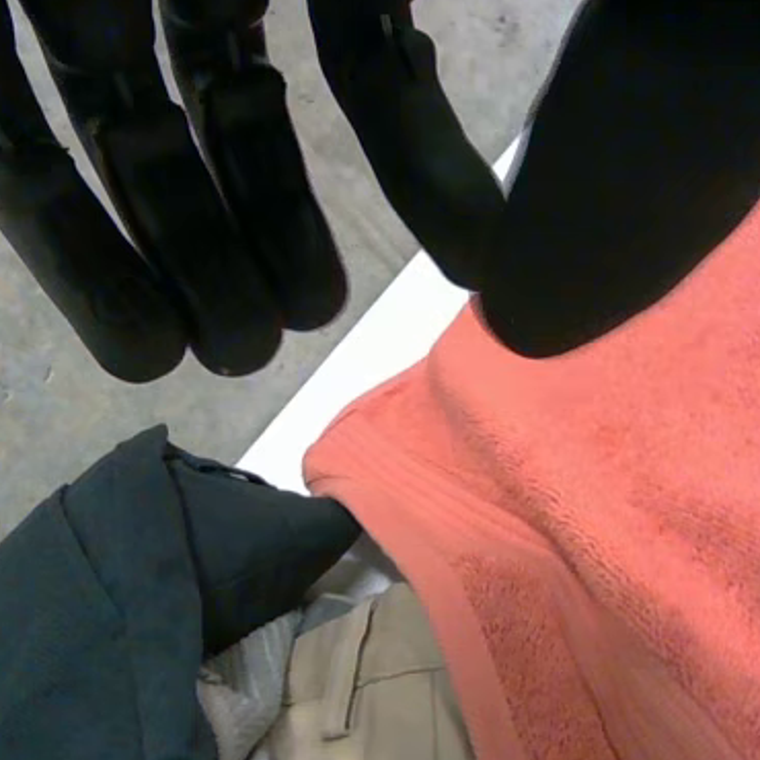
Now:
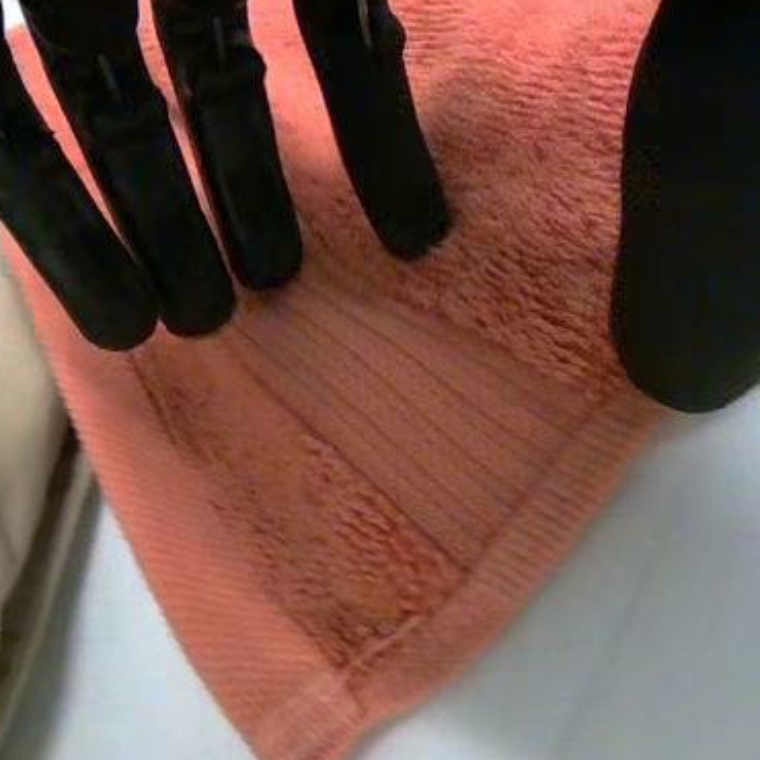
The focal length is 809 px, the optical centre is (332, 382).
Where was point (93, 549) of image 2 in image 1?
out of view
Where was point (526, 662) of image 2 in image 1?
out of view
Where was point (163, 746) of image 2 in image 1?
out of view
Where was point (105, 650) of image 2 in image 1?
out of view
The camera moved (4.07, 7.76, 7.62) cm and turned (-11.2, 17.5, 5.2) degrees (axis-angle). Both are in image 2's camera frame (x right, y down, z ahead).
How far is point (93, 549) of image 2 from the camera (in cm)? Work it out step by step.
Same point in image 1: out of view, so can't triangulate
Depth by eye ≈ 15.4 cm
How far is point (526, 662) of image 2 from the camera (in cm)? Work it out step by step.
Same point in image 1: out of view, so can't triangulate
Depth by eye ≈ 10.4 cm
